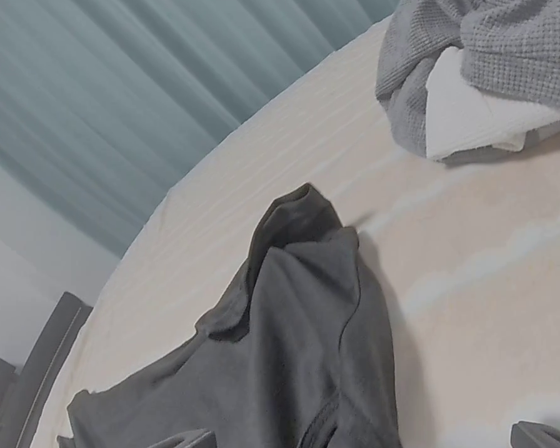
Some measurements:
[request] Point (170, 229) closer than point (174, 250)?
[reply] No
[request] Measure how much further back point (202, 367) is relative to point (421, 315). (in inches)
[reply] Roughly 4.1 inches
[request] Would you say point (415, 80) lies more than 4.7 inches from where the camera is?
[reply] Yes
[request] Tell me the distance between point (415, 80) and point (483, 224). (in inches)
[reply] Roughly 5.5 inches
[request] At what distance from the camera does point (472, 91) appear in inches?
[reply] Roughly 6.4 inches
